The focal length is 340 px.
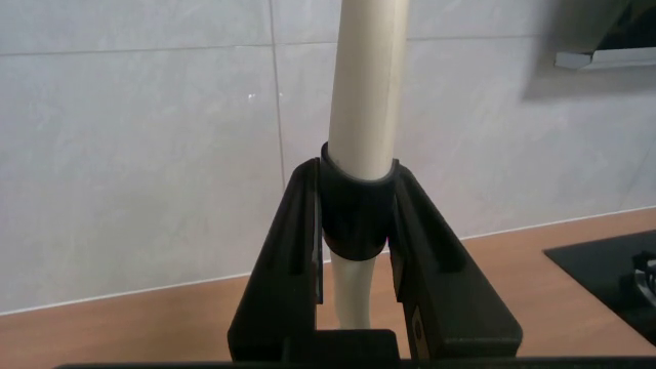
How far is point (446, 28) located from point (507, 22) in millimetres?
101

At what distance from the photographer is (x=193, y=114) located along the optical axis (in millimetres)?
447

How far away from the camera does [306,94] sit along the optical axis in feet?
1.548

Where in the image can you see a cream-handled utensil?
[366, 92]

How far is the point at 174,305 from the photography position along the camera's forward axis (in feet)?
1.714

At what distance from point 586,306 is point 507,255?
0.142m

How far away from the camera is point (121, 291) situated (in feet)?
1.809

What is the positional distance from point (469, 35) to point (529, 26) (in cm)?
10.1

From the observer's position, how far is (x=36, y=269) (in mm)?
498

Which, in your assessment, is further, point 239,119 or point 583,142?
point 583,142

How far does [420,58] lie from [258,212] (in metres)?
0.341

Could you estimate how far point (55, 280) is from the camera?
0.515 metres

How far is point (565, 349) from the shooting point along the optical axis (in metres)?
0.467

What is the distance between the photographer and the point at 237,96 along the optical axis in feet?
1.475

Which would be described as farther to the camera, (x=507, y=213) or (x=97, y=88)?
(x=507, y=213)

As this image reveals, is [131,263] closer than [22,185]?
No

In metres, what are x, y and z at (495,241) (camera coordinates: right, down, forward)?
(0.344, 0.110, 0.676)

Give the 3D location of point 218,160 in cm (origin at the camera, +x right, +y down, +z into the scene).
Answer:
(-15.5, -3.9, 48.5)
